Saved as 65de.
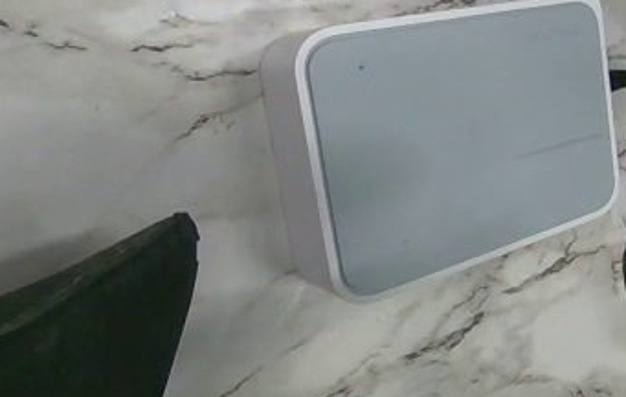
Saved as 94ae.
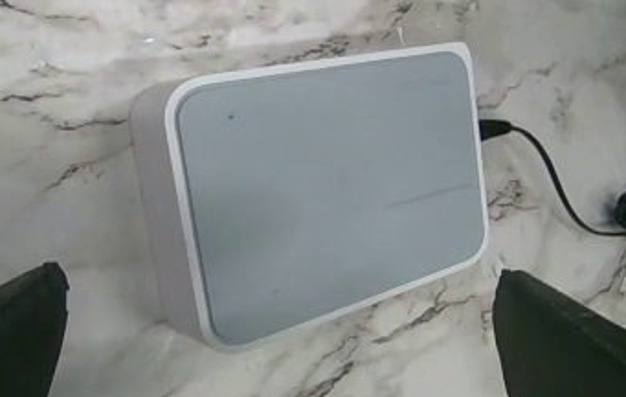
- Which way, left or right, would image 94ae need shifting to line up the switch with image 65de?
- Right.
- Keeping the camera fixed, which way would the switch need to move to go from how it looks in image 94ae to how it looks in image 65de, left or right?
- Right.
